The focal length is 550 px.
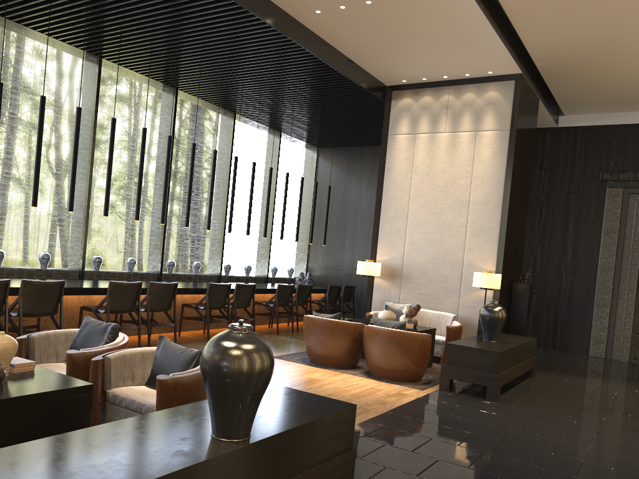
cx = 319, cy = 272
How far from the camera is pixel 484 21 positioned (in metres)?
6.33

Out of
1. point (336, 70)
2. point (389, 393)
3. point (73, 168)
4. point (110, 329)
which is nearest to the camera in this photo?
point (110, 329)

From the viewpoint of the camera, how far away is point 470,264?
321 inches

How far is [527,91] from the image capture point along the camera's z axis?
8.17m

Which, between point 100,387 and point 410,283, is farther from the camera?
point 410,283

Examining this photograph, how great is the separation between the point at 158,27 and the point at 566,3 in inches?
187

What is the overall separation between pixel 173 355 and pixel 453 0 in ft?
15.7

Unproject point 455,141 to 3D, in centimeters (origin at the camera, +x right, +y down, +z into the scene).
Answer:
(205, -197, 832)

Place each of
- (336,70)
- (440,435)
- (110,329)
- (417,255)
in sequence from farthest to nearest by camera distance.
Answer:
(417,255), (336,70), (440,435), (110,329)

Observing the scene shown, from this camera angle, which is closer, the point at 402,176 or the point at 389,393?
the point at 389,393

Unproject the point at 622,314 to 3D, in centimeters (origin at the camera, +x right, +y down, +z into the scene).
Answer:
(533, 75, 972)

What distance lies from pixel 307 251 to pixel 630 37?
7.99m

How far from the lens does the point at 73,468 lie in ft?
6.09

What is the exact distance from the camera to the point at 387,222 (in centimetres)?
888

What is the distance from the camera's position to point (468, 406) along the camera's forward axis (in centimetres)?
535

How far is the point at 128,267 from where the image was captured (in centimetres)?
896

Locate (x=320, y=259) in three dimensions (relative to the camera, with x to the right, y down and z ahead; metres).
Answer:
(0.02, -0.29, 13.09)

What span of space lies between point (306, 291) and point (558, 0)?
224 inches

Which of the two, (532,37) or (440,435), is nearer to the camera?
(440,435)

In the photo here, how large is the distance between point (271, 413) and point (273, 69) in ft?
21.1

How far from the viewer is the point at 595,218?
10.00m

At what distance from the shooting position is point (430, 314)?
321 inches

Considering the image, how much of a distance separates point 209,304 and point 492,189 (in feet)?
14.4
